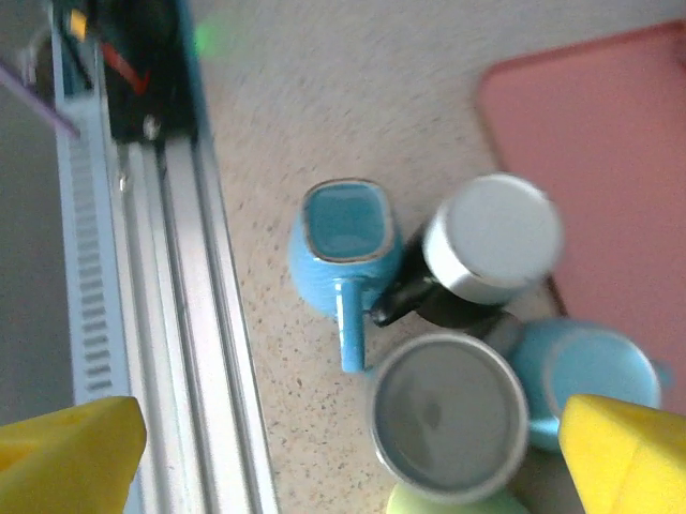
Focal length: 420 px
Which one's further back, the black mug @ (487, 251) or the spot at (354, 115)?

The spot at (354, 115) lies farther out.

